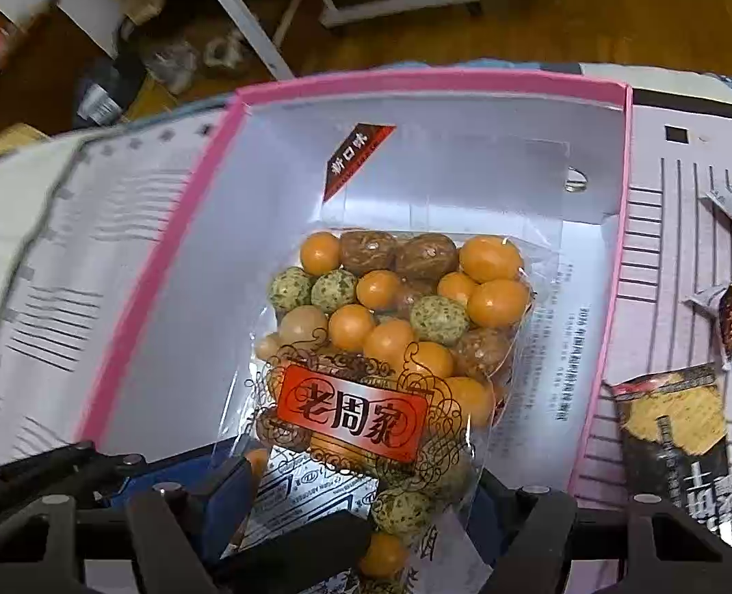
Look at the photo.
Give an estimate of the distance between the spot at x=485, y=336 and the spot at x=468, y=84.
Options: 0.063 m | 0.030 m | 0.134 m
0.134 m
The spot at x=454, y=39 closer than the spot at x=471, y=206?
Options: No | Yes
No
Which sits further from the lens, the spot at x=468, y=84 or the spot at x=43, y=180?
Options: the spot at x=468, y=84 | the spot at x=43, y=180
the spot at x=43, y=180
I want to know how far the spot at x=1, y=269 is from the camera.
Options: 0.319 m | 0.527 m
0.527 m
